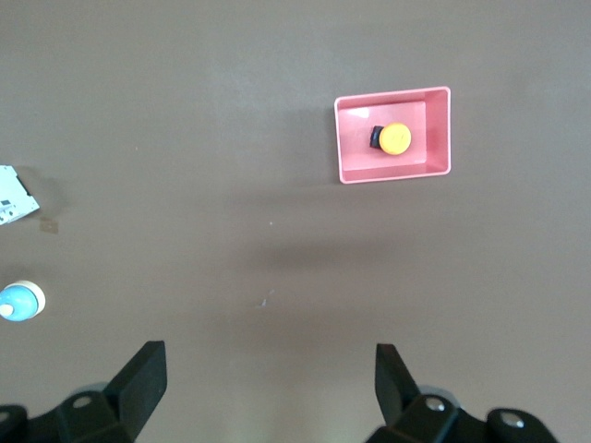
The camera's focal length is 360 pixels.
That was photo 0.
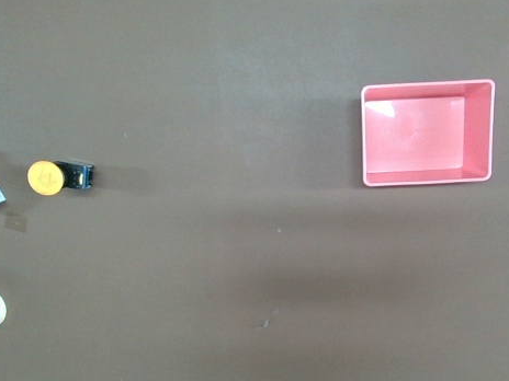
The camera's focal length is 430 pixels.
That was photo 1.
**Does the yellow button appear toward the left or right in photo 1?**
left

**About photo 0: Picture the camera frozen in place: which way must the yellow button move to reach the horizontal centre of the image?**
left

